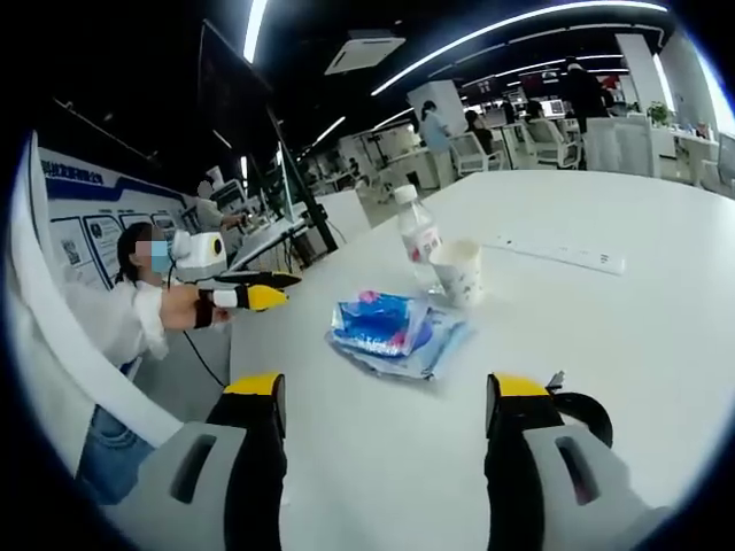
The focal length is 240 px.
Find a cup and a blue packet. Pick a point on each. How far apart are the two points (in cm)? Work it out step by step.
Cup: pixel (455, 261), depth ≈ 31.4 cm
Blue packet: pixel (381, 324), depth ≈ 33.0 cm
Gap across the image ≈ 13.1 cm
Depth gap = 33.0 − 31.4 = 1.6 cm
Distance = √(gap across the image² + depth gap²) = √(13.1² + 1.6²) = 13.2 cm
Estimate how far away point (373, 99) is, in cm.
444.9
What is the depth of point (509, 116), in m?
2.577
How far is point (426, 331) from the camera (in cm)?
31.3
